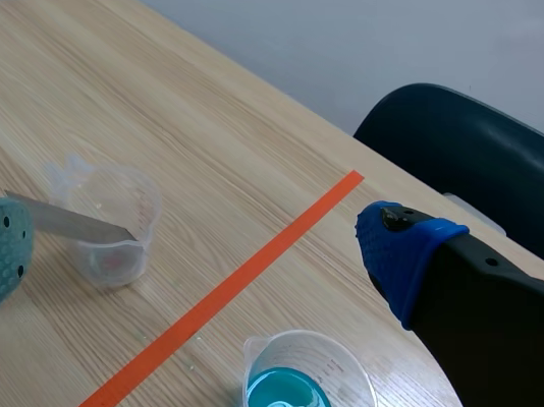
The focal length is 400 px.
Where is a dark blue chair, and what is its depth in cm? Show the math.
Pixel: (472, 152)
Opposite edges: (456, 195), (507, 115)
Span in the image = sqrt((507 - 456)^2 + (195 - 115)^2) = 95 px
Actual span: about 13.2 cm
Distance = focal length * actual span / span in the image = 400 * 13.2 / 95 = 55.6 cm
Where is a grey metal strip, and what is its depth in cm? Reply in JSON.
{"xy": [69, 222], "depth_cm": 32.1}
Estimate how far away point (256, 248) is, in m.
0.443
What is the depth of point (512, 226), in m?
0.569
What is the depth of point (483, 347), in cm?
7.4
